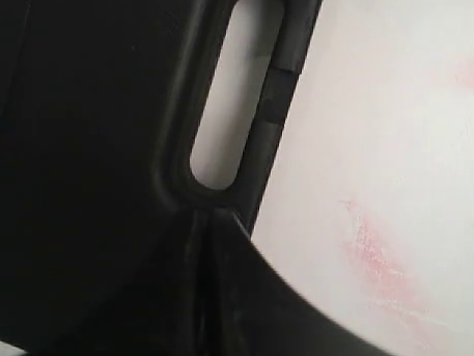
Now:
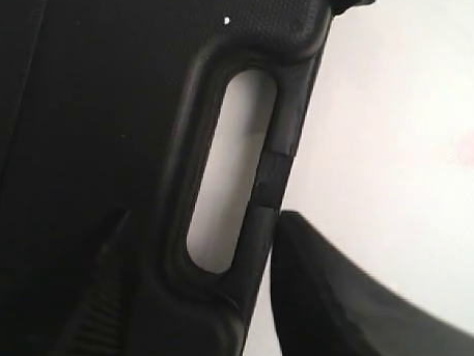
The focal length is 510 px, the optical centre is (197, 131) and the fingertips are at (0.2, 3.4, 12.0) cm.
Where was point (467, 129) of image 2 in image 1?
[467, 54]
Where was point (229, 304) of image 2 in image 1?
[233, 212]
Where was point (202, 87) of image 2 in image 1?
[211, 1]
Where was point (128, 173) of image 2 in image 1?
[137, 85]
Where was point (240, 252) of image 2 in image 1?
[244, 164]
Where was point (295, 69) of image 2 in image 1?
out of view
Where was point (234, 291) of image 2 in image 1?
[238, 201]
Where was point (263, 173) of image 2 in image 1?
[269, 90]
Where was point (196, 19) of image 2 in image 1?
out of view
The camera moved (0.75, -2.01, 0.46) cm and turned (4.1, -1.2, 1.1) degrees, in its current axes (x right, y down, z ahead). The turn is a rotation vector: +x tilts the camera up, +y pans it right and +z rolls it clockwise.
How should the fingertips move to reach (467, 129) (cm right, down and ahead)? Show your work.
In image 1: (467, 54)
Lens distortion: small
With the camera's turn undone = (467, 54) rotated by (-4.1, 1.2, -1.1) degrees = (477, 85)
Shift in y = 85 - 129 = -44 px
Pixels from centre = 85 - 131 = -46 px
Depth = (focal length * move down - pixels from centre * move ahead) / shift = (510 * (-2.01) - (-46) * 0.46) / (-44) = (-1025.1 - (-21.16)) / (-44) = -1003.94 / (-44) = 22.8 cm
Right of the camera: about 11.9 cm
Down from the camera: about -0.1 cm
From the fingertips = (right, down, depth) - fingertips = (11.9, -0.1, 22.8) - (0.2, 3.4, 12.0) = (11.7, -3.5, 10.8) cm
Between the fingers? no
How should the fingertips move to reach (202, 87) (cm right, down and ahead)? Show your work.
In image 1: (211, 1)
Lens distortion: small
With the camera's turn undone = (211, 1) rotated by (-4.1, 1.2, -1.1) degrees = (219, 39)
Shift in y = 39 - 87 = -48 px
Pixels from centre = 39 - 131 = -92 px
Depth = (focal length * move down - pixels from centre * move ahead) / shift = (510 * (-2.01) - (-92) * 0.46) / (-48) = (-1025.1 - (-42.32)) / (-48) = -982.78 / (-48) = 20.5 cm
Right of the camera = (x - centre x) * depth / focal length = (202 - 197) * 20.5 / 510 = 0.2 cm
Down from the camera = (y - centre y) * depth / focal length = (87 - 131) * 20.5 / 510 = -1.8 cm
From the fingertips = (right, down, depth) - fingertips = (0.2, -1.8, 20.5) - (0.2, 3.4, 12.0) = (0.0, -5.2, 8.5) cm
Between the fingers? no
